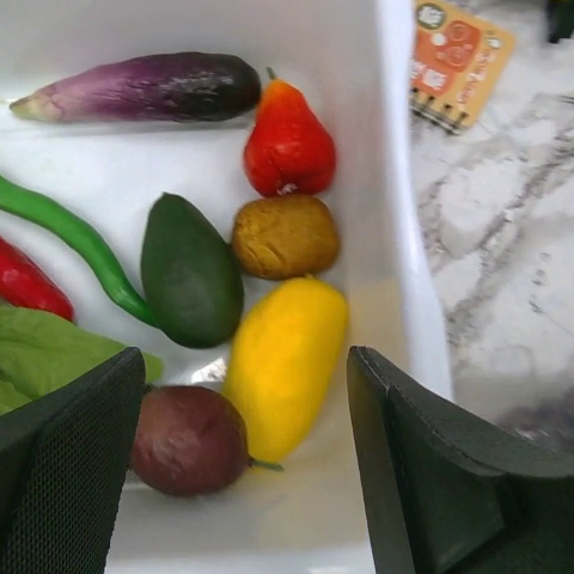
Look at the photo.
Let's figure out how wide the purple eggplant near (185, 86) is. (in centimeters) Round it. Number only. 4
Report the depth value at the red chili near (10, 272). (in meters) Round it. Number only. 0.32
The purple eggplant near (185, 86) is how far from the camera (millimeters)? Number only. 326
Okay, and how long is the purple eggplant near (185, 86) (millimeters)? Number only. 145
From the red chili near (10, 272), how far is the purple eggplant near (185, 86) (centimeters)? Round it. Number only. 16
